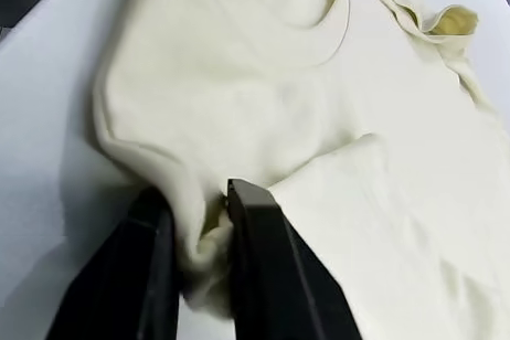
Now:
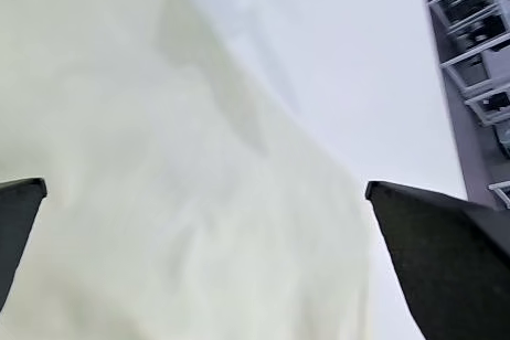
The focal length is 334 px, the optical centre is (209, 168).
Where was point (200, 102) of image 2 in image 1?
[436, 65]
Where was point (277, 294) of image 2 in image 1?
[491, 251]
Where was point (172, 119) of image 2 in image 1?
[424, 75]
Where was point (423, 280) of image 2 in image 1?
on the gripper
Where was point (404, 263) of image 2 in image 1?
on the gripper
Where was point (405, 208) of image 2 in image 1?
on the gripper
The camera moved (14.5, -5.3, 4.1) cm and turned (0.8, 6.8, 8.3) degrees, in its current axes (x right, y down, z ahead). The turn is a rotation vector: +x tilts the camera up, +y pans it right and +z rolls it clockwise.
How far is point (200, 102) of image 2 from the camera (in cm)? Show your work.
Match in image 1: (436, 65)
Lens distortion: small
With the camera's turn undone = (436, 65) rotated by (-0.8, -6.8, -8.3) degrees = (366, 50)
Shift in x = 366 − 200 = 166 px
Pixels from centre = 366 − 209 = 157 px
Depth = (focal length × move right − pixels from centre × move ahead) ÷ shift = (334 × 14.5 − 157 × 4.1) ÷ 166 = (4843 − 643.7) ÷ 166 = 4199.3 ÷ 166 = 25.3 cm
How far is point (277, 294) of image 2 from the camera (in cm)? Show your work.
Match in image 1: (491, 251)
Lens distortion: small
With the camera's turn undone = (491, 251) rotated by (-0.8, -6.8, -8.3) degrees = (438, 213)
Shift in x = 438 − 277 = 161 px
Pixels from centre = 438 − 209 = 229 px
Depth = (focal length × move right − pixels from centre × move ahead) ÷ shift = (334 × 14.5 − 229 × 4.1) ÷ 161 = (4843 − 938.9) ÷ 161 = 3904.1 ÷ 161 = 24.2 cm
